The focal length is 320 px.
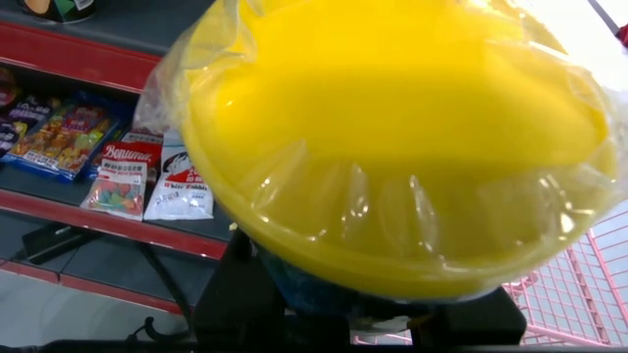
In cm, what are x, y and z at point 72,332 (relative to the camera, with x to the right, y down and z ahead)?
(-70.6, 45.7, 95.0)

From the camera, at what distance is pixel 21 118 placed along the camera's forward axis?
74.7 centimetres

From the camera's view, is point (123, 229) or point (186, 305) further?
point (186, 305)

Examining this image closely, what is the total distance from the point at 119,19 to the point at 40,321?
104.1 cm

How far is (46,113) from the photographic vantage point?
29.86 inches

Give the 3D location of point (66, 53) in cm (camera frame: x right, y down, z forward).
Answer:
(-24.7, -12.5, 32.3)

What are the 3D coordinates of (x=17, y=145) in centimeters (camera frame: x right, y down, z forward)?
(-64.0, -7.0, 70.0)

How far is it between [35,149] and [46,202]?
0.409ft

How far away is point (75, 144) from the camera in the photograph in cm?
71.4

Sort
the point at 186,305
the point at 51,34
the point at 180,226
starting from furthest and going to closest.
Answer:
the point at 186,305 > the point at 180,226 > the point at 51,34

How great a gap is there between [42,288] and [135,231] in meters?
0.62

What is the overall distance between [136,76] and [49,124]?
1.941 ft

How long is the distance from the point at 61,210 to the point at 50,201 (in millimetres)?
28

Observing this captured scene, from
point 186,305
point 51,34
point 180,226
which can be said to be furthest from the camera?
point 186,305

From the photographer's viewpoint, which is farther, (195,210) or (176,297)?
(176,297)

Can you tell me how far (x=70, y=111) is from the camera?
0.76m

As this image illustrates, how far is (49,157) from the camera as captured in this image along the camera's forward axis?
2.254ft

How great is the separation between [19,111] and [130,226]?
0.42m

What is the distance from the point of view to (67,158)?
691 millimetres

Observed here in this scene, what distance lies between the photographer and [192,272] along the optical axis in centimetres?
100.3

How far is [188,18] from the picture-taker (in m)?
0.36

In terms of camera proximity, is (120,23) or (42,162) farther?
(42,162)

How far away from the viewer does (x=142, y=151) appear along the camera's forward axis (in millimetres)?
706
